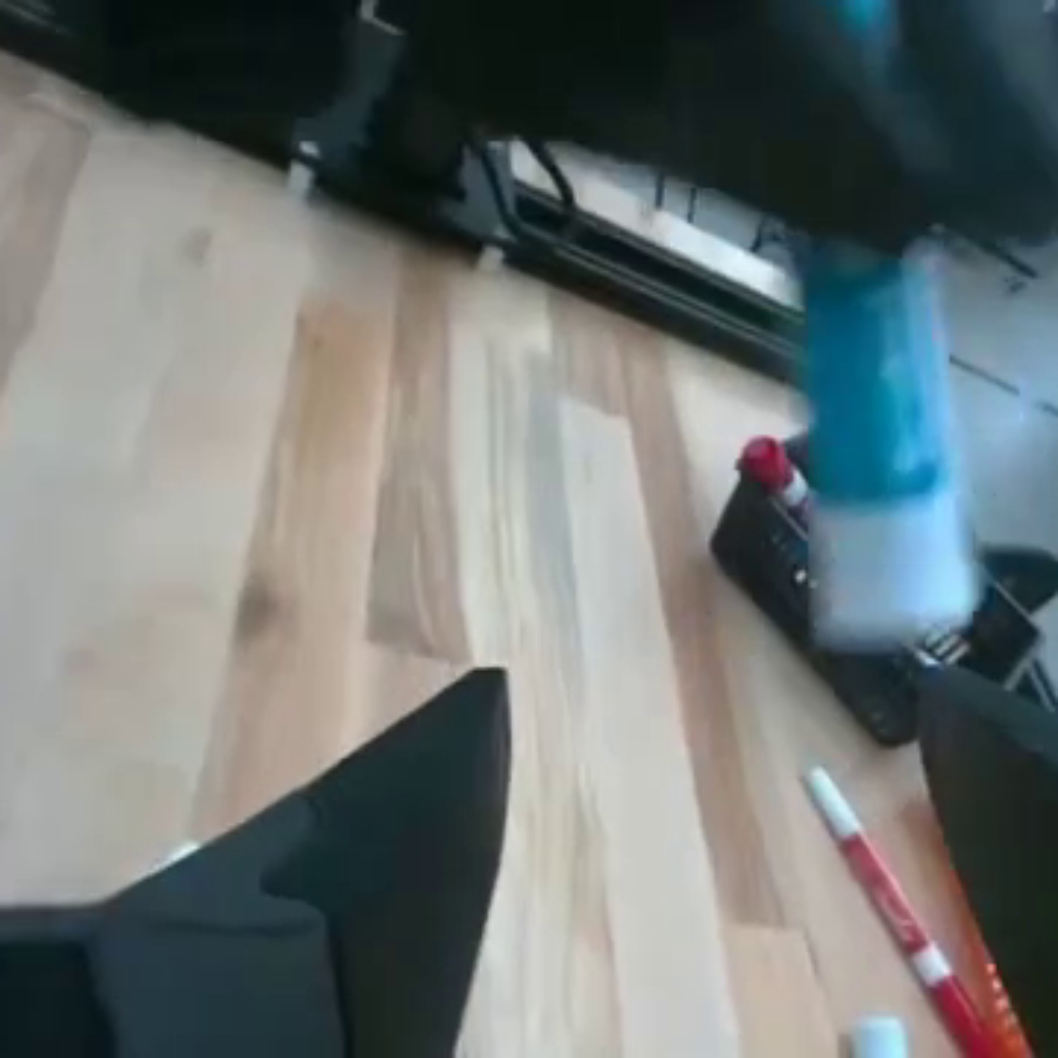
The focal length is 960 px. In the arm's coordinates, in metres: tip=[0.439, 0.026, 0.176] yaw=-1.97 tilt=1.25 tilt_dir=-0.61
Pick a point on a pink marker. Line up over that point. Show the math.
Pink marker: pixel (918, 944)
Where the gripper would land: below the picture
Gap right in the picture ~ 0.228 m
Gap up in the picture ~ 0.092 m
Picture right, in the arm's axes = (cos(yaw), sin(yaw)) = (cos(-1.97), sin(-1.97)) = (-0.389, -0.921)
Picture up, in the arm's axes = (-sin(yaw), cos(yaw)) = (0.921, -0.389)
Move = gap right * picture right + gap up * picture up = 0.228 * (-0.389, -0.921) + 0.092 * (0.921, -0.389) = (-0.004, -0.246) m
Goal = tip + move = (0.439, 0.026) + (-0.004, -0.246) = (0.435, -0.220) m
Distance to move = sqrt((-0.004)**2 + (-0.246)**2) = 0.246 m
Lined up already (within 0.02 m)? 0.246 >= 0.02, so no
